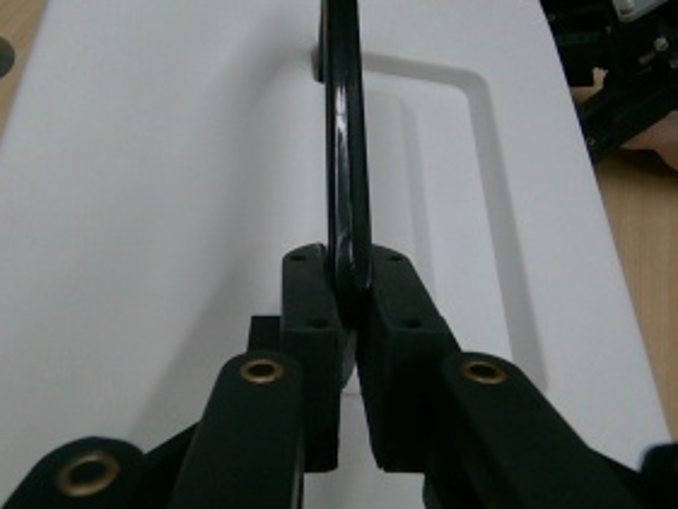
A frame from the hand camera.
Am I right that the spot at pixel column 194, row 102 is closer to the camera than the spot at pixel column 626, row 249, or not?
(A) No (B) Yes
B

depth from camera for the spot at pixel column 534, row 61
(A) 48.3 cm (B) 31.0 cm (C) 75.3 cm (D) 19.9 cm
D

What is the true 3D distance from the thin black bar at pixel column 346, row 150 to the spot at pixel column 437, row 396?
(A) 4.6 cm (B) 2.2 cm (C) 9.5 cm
A

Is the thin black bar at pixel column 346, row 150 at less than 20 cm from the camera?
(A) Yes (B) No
A

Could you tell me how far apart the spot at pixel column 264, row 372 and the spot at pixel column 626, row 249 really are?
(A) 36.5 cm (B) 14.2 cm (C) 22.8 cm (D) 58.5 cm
A

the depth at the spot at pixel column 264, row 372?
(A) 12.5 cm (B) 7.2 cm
B

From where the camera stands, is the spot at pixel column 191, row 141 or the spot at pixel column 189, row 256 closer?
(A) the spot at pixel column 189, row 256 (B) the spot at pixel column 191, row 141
A

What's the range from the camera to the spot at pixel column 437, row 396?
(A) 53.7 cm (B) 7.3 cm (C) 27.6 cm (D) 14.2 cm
B

